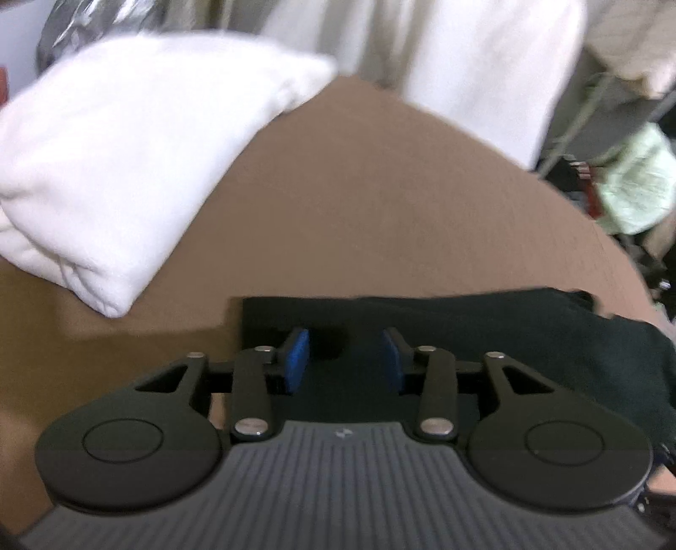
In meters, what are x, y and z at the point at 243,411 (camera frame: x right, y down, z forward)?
(-0.024, 0.033, 0.070)

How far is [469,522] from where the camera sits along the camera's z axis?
3.6cm

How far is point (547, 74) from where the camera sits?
568 mm

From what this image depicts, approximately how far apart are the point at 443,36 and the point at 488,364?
2.087ft

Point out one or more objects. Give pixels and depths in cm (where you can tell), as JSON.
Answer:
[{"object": "low dark strip", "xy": [486, 326]}, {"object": "thick folded white blanket", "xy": [118, 178]}, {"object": "sheet", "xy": [380, 203], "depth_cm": 29.2}]

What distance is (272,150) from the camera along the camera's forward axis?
27.9 centimetres

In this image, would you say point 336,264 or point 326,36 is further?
point 326,36

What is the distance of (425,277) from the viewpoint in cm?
25.7

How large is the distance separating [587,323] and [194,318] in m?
0.361

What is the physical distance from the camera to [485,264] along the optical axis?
1.002ft

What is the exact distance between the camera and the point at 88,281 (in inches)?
5.54

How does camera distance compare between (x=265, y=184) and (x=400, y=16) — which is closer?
(x=265, y=184)

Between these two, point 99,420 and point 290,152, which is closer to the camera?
point 99,420

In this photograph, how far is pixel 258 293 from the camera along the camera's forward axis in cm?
19.2

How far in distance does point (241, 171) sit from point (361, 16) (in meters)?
0.487

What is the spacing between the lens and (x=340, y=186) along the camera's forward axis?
0.284 metres

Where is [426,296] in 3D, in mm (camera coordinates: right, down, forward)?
(68, 18, 245)

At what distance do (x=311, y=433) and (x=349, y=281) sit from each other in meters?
0.166
